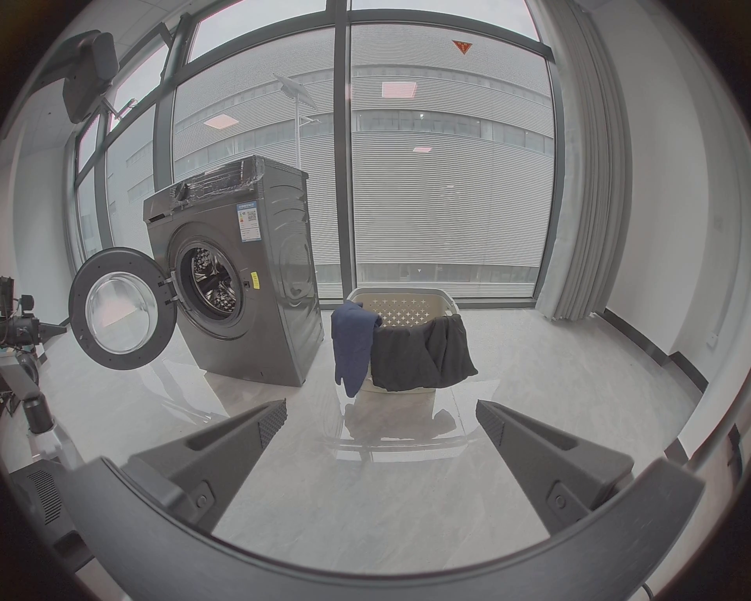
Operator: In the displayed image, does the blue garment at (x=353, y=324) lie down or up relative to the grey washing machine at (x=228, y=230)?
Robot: down
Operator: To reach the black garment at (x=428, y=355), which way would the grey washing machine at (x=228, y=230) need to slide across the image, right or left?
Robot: right
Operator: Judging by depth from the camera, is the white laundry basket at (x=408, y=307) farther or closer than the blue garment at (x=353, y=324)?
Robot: farther
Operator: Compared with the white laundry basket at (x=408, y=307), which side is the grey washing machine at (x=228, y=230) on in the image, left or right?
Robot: left
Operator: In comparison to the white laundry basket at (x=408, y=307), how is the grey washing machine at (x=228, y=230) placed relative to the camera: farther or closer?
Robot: closer
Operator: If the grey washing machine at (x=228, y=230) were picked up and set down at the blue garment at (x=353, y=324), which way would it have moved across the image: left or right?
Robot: right
